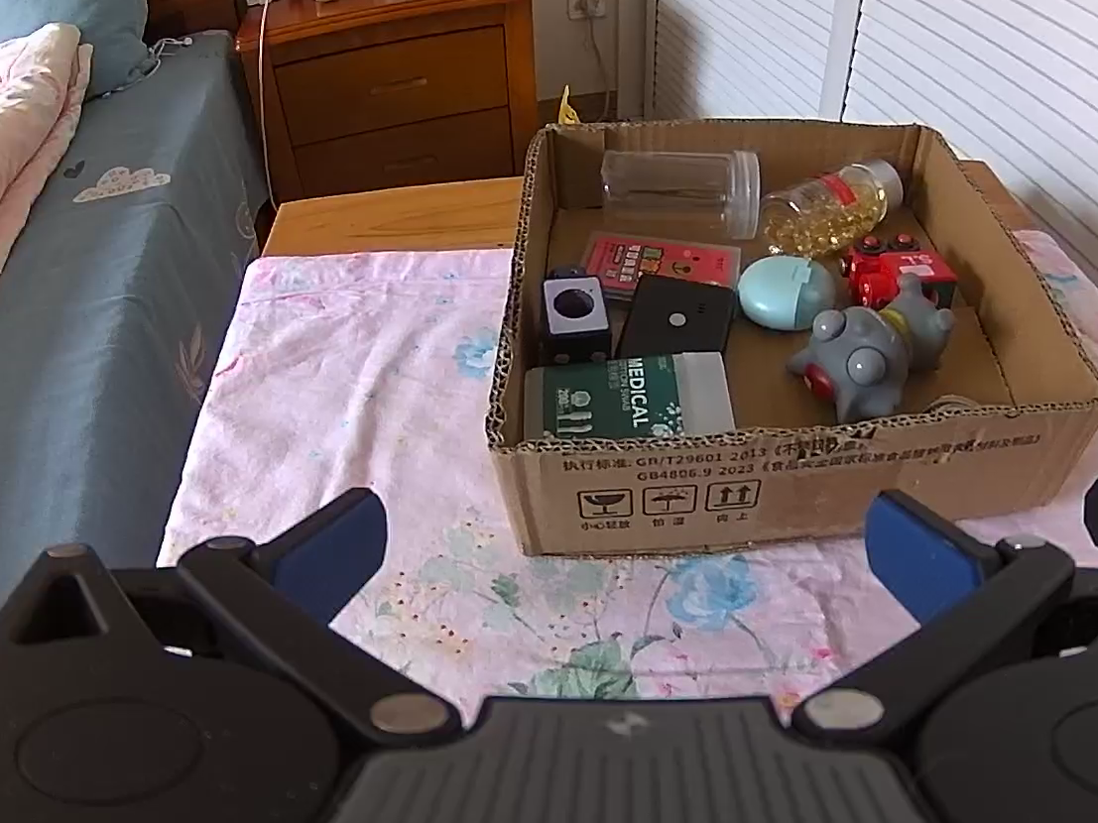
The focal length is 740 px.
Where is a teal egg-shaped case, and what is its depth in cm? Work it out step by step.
Position in the image: (785, 293)
Opposite edges: (736, 288), (836, 299)
Span in pixels = √((836 - 736)² + (299 - 288)²) = 101 px
Actual span ≈ 5.2 cm
Distance = focal length × actual span / span in pixels = 740 × 5.2 / 101 = 38.1 cm
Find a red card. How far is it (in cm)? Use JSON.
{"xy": [661, 261], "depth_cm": 40.8}
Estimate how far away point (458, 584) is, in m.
0.289
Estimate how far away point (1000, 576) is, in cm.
8.1
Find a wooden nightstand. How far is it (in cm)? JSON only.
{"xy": [393, 72], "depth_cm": 108.6}
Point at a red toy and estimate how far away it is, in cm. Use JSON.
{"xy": [889, 273], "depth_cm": 37.0}
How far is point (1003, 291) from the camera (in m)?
0.352
